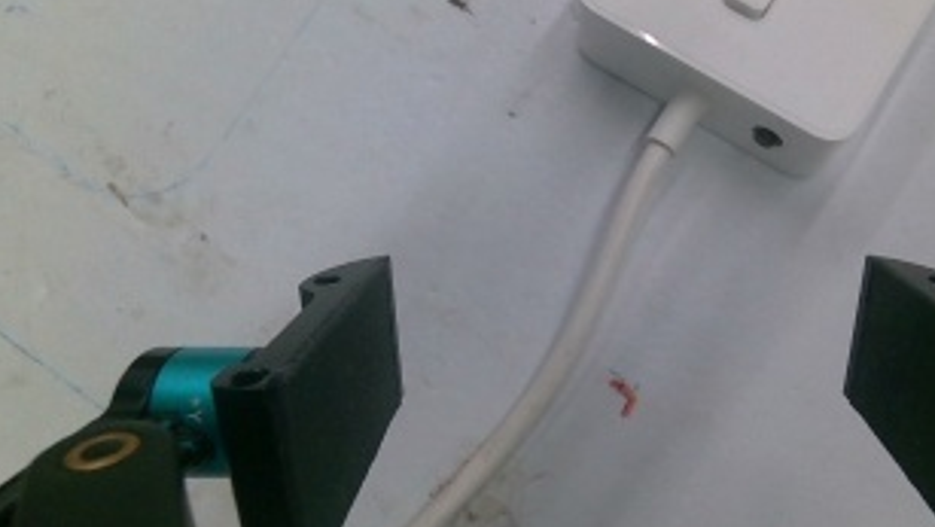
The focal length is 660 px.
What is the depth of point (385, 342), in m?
0.12
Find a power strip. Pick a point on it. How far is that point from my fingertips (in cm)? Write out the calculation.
Where the fingertips would meet: at (623, 336), depth ≈ 11.4 cm
Power strip: at (756, 16), depth ≈ 17.6 cm
Ahead = object depth − fingertip depth = 17.6 − 11.4 = 6.2 cm
Right of the fingertips ≈ 4.1 cm
Down from the fingertips ≈ -8.1 cm
Total distance = √(ahead² + right² + down²) = √(6.2² + 4.1² + (-8.1)²) = 11.0 cm
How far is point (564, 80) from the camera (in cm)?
20.8
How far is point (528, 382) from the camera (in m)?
0.19
